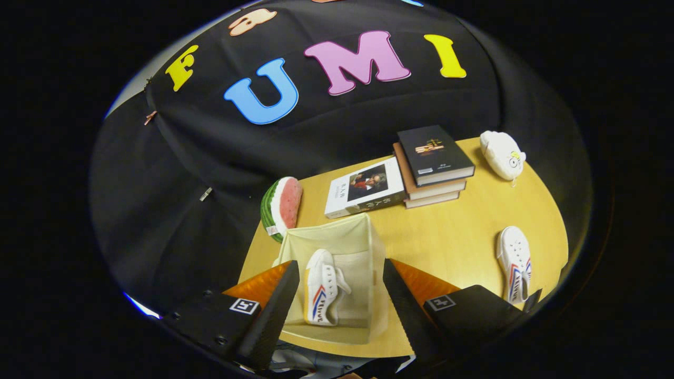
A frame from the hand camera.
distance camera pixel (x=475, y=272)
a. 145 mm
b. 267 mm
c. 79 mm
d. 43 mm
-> b. 267 mm
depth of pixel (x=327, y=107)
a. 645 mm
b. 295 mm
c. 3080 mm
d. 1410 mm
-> a. 645 mm
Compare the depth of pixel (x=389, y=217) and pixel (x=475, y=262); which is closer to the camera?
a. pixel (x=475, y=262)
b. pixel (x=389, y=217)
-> a. pixel (x=475, y=262)
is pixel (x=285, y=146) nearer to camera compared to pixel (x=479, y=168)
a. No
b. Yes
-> a. No
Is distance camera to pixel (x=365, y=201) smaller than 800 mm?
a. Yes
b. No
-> a. Yes
